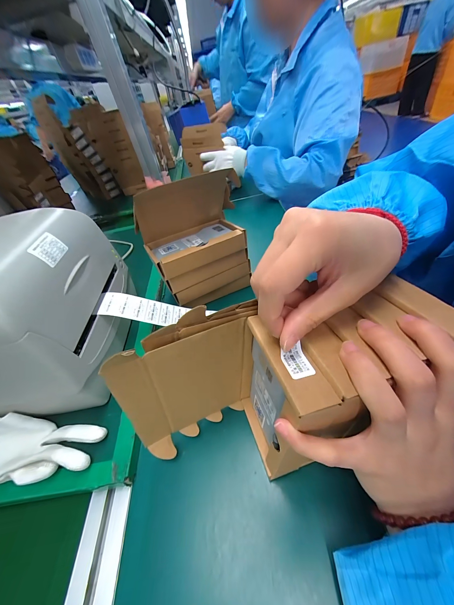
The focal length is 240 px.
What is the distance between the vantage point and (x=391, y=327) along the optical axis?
15.8cm

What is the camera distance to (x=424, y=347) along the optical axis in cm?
13.9

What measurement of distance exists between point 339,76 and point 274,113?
183mm

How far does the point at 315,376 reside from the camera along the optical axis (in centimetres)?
14.3

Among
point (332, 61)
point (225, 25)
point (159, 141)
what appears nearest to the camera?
point (332, 61)

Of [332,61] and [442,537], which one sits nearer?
[442,537]

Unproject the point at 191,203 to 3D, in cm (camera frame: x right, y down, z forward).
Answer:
(-4.9, -13.7, 32.5)

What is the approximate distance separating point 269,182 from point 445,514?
0.622 metres

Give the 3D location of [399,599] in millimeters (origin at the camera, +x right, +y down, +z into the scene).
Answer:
(90, 155, 123)

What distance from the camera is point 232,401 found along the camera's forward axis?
26.1cm

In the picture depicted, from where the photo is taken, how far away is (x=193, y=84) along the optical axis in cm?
129.7

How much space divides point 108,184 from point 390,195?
0.877m

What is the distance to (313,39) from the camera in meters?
0.521

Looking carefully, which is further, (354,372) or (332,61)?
(332,61)

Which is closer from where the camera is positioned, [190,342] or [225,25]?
[190,342]

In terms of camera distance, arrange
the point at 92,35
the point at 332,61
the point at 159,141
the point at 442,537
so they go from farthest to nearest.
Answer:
the point at 159,141
the point at 332,61
the point at 92,35
the point at 442,537

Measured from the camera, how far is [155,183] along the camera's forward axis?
1.999ft

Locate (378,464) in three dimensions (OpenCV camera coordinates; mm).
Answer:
(90, 96, 140)

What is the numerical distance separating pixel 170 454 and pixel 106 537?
0.289 feet

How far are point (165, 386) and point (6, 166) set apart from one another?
0.726 meters

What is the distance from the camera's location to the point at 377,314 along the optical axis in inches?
6.61

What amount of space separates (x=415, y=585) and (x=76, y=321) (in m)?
0.314

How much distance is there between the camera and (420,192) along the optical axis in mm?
180
